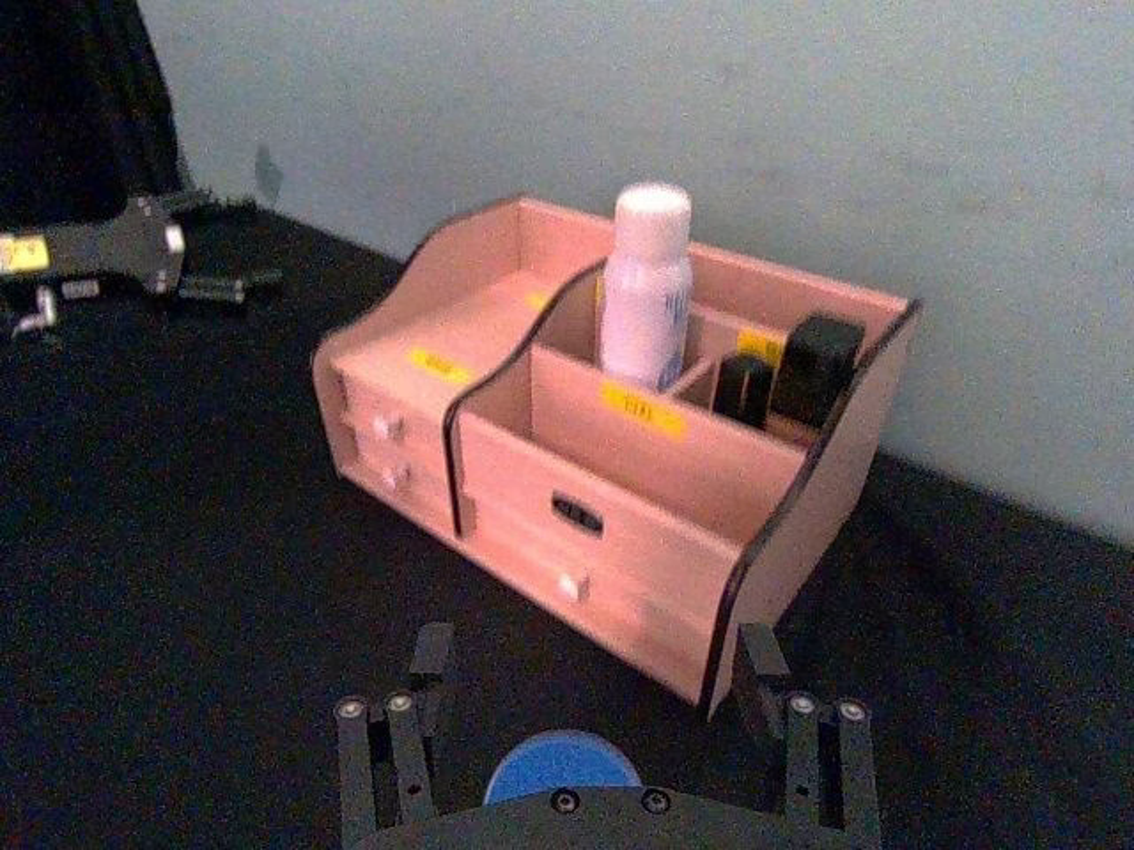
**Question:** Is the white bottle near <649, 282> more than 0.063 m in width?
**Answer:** No.

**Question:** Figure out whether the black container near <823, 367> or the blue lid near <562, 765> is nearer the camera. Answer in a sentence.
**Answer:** Of the blue lid near <562, 765> and the black container near <823, 367>, the lower depth value goes to the blue lid.

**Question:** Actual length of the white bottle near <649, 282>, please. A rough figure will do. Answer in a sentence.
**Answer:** The length of the white bottle near <649, 282> is about 0.10 m.

